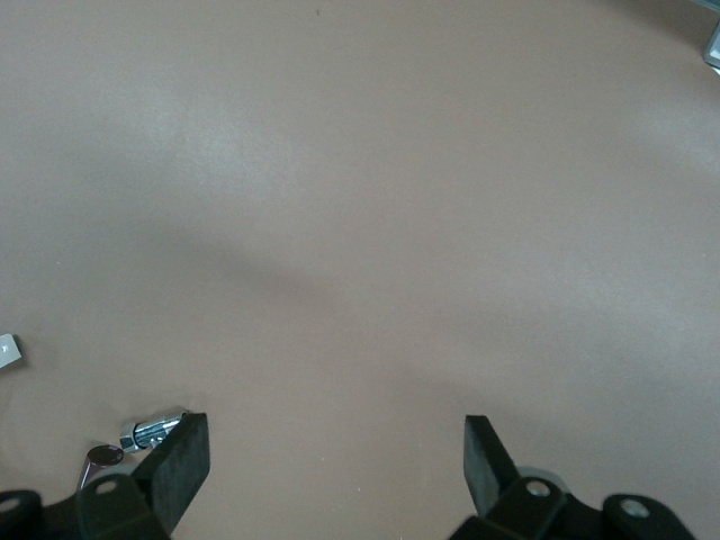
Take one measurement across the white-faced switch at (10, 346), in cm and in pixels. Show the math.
Real size ≈ 2.6 cm
Edges: (10, 334), (10, 362)
Size in pixels = 362 − 334 = 28 px
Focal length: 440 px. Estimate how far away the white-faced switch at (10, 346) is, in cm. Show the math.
Distance from the camera = focal length × real size / size in pixels = 440 × 2.6 / 28 = 40.9 cm
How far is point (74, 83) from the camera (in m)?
0.378
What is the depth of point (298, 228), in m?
0.375
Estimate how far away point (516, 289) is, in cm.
36.6
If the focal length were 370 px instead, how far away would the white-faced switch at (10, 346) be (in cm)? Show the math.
Distance from the camera = focal length × real size / size in pixels = 370 × 2.6 / 28 = 34.4 cm
